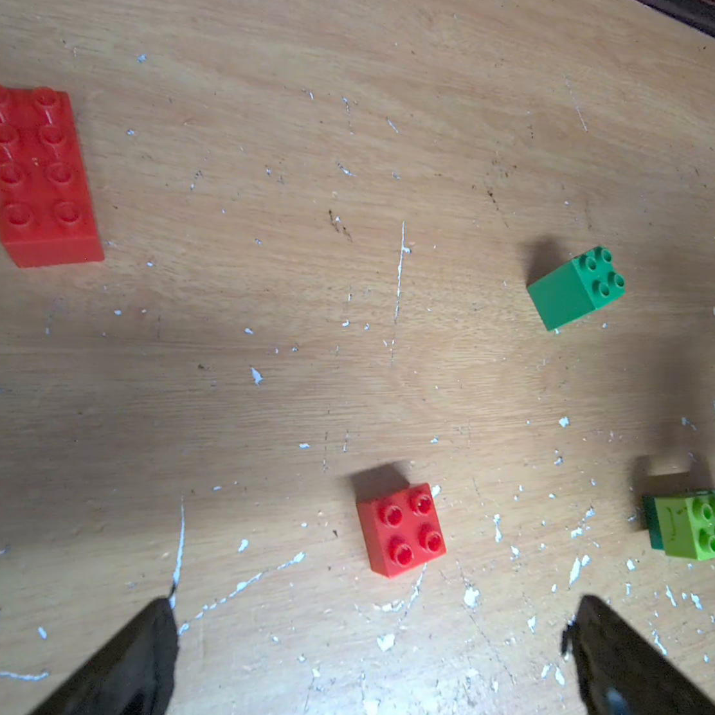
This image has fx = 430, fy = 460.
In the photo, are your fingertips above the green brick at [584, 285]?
no
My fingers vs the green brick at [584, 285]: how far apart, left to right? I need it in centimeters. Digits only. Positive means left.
-13.0
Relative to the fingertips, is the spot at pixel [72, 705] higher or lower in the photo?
lower
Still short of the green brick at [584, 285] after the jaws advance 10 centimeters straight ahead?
yes
